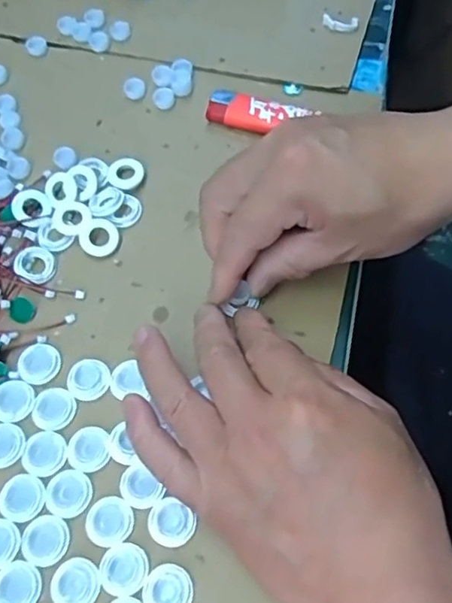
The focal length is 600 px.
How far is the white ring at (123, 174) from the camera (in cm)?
38.0
